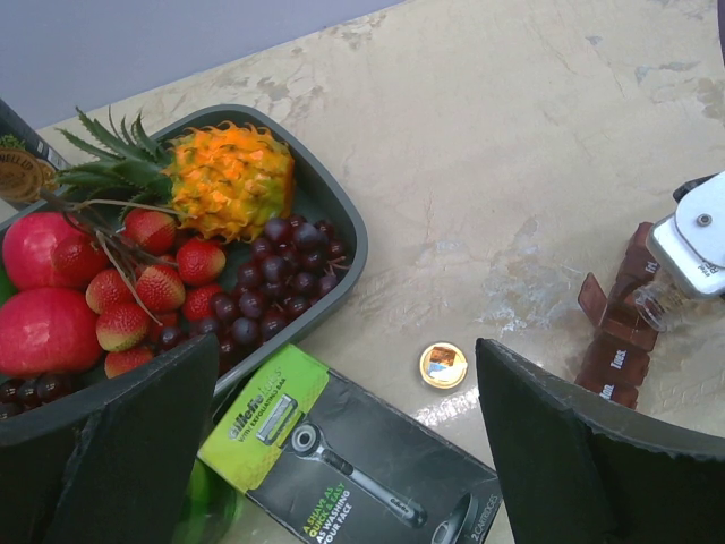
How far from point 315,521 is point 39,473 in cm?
23.8

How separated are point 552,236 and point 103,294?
1.252ft

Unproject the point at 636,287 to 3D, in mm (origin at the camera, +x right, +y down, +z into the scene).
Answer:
(211, 9, 346)

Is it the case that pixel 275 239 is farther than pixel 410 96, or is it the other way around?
pixel 410 96

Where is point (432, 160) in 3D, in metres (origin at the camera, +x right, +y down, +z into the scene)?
(0.064, -0.118, 0.452)

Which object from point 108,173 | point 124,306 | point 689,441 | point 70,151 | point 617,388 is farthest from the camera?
point 70,151

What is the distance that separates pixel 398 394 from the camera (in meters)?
0.35

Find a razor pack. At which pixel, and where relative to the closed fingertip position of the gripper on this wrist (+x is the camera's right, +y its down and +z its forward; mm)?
[363, 455], offset (4, 92, 136)

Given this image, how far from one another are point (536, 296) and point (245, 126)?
31.4cm

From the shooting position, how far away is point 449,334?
14.50 inches

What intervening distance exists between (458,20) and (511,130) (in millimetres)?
193

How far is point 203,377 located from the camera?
132 mm

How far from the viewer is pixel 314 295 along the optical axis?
1.157 feet

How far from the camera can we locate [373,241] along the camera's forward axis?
416 mm

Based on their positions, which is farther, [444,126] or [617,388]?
[444,126]

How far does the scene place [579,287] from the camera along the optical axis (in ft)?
1.23

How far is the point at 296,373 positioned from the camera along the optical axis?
0.31 m

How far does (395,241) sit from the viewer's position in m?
0.41
